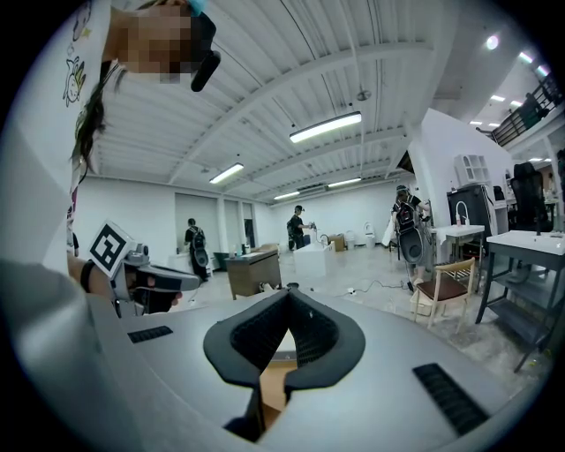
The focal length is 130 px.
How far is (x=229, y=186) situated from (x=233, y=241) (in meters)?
2.05

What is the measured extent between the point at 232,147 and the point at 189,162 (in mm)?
967

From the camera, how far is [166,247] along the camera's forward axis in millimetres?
2727

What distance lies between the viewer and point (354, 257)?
12.391ft

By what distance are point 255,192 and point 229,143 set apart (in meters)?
3.16

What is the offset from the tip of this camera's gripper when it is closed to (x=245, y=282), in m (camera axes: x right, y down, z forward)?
(-0.594, 0.740, 1.594)

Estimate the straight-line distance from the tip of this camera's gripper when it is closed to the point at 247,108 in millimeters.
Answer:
2044

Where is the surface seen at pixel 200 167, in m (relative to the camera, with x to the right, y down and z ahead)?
(-2.230, -1.464, 2.832)

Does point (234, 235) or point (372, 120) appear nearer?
point (372, 120)

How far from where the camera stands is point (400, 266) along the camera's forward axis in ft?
7.43

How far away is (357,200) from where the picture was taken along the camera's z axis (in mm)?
4985

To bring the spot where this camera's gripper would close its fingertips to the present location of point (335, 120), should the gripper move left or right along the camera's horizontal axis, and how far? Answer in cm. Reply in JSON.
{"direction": "right", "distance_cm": 66.4}

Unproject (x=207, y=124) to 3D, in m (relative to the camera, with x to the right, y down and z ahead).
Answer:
(-1.314, -1.634, 1.636)

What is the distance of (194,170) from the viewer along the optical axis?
2.91 m

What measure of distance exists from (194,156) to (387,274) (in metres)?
4.30

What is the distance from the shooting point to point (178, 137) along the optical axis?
1.68m

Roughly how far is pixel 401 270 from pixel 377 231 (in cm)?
299.7

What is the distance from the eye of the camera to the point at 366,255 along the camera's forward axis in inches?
145.48

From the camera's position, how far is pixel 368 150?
2.93 meters

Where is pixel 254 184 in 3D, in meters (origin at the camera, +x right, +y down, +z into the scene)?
(-1.256, -1.464, 4.609)

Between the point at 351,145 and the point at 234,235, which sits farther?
the point at 234,235

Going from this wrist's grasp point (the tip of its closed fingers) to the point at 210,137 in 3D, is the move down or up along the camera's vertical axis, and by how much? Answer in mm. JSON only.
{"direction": "up", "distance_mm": 1449}

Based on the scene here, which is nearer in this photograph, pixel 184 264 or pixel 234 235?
pixel 184 264

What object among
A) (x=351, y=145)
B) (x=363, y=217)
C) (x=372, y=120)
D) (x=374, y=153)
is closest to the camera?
(x=372, y=120)

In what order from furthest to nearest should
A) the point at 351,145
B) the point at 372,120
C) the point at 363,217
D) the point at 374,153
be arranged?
the point at 363,217, the point at 374,153, the point at 351,145, the point at 372,120

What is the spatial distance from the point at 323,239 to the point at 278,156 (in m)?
2.33

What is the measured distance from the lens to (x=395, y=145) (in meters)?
2.54
